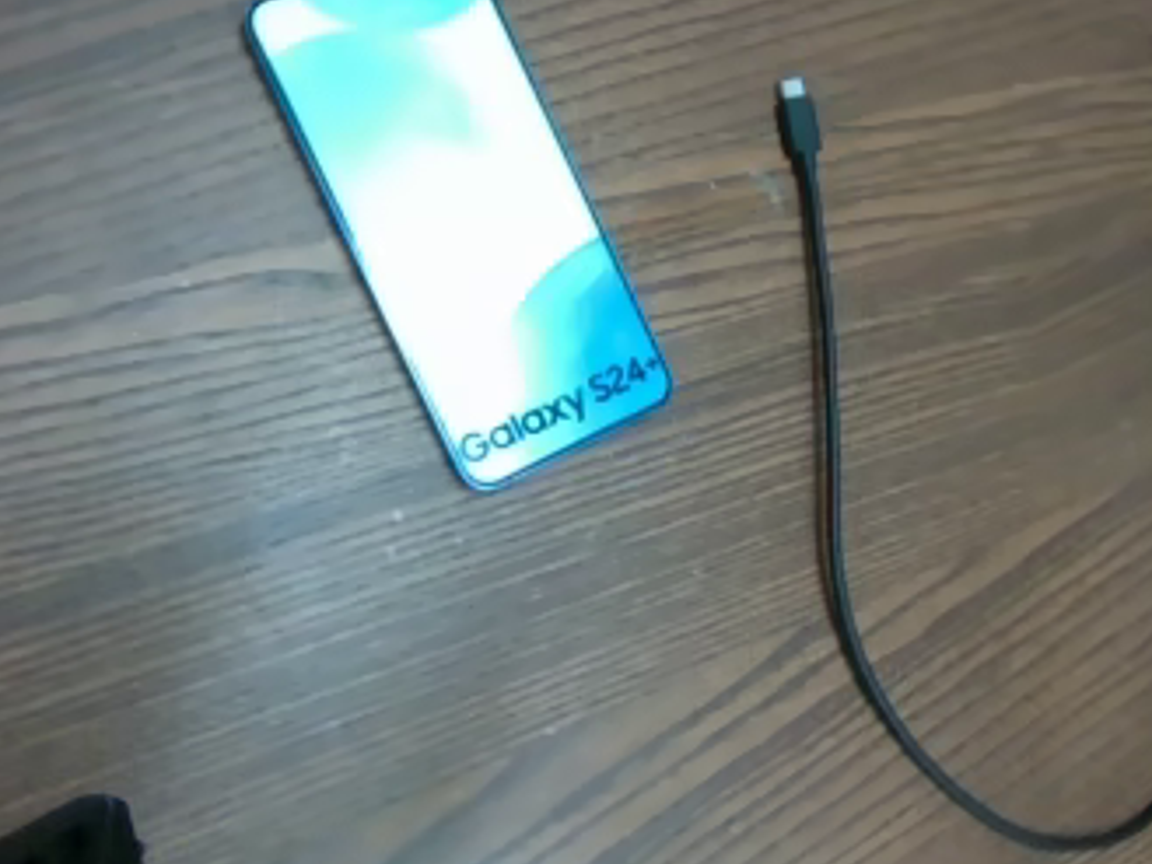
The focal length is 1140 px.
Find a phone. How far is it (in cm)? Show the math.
Position in the image: (477, 243)
Edges: (355, 255), (567, 154)
Span in the image = sqrt((567 - 355)^2 + (255 - 154)^2) = 235 px
Physical span ≈ 7.3 cm
Depth = focal length * physical span / span in the image = 1140 * 7.3 / 235 = 35.4 cm
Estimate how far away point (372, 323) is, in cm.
33.8
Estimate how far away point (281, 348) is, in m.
0.327
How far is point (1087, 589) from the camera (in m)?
0.438
